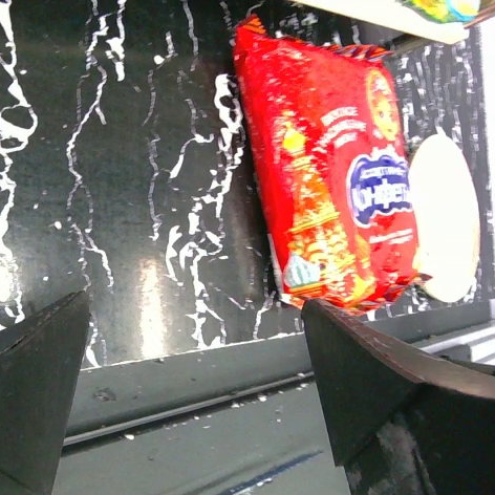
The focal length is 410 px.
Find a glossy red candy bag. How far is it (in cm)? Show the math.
Pixel: (320, 104)
Edge pixels: (308, 44), (359, 310)
Size in the image = √((359 - 308)² + (310 - 44)²) = 271 px
Physical size ≈ 21.4 cm
Depth = focal length · physical size / size in the image = 410 · 21.4 / 271 = 32.4 cm
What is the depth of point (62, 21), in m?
0.232
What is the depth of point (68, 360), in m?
0.123
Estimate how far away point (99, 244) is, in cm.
23.9
